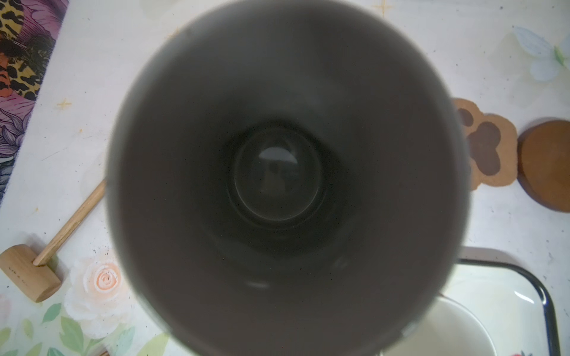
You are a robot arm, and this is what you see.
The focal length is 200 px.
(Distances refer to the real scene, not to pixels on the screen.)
Input: Length of the straight line joining pixel (x=71, y=196) and pixel (x=488, y=256)? A rough figure will do. Tell me briefly.
Output: Approximately 55 cm.
Input: Can you see whether pixel (x=488, y=256) or pixel (x=71, y=196) is farther from the camera? Tell me briefly.
Output: Probably pixel (x=71, y=196).
Input: Pixel (x=296, y=302) from pixel (x=64, y=103), distance? A rough figure will do. Tell me briefly.
Output: roughly 43 cm
Input: Pixel (x=457, y=276) is how far from the camera? A rough figure will do. Answer in a sentence.
Output: It's about 23 cm away.
Input: Who's closer to the camera, pixel (x=86, y=247) or pixel (x=296, y=302)? Tell me briefly.
Output: Pixel (x=296, y=302).
Input: How far does pixel (x=64, y=103) lie from the point of view of this shot? A rough figure will do. Tell me briefly.
Output: 31 cm.
Input: What's the distance between pixel (x=86, y=247) and pixel (x=457, y=276)? A rough figure will do. Tell me briefly.
Output: Straight line: 47 cm.
Input: depth from camera for pixel (x=52, y=140)
A rough figure will do. Answer in a sentence.
Output: It's about 30 cm away.
